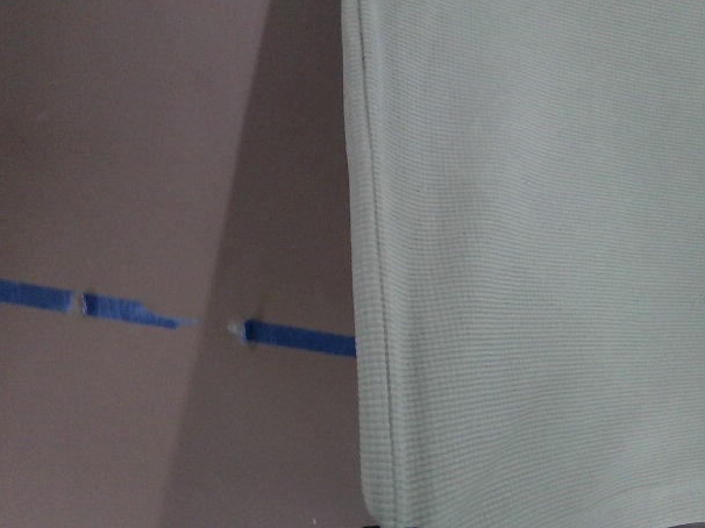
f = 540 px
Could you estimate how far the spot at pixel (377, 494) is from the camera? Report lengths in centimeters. 16.3 centimeters
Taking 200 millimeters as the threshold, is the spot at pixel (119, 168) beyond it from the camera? yes
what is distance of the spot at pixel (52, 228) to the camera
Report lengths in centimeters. 23.3 centimeters
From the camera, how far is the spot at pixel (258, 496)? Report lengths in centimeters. 25.9 centimeters
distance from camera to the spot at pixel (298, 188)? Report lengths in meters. 0.251 meters
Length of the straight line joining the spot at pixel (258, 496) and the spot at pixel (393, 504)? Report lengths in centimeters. 11.9 centimeters
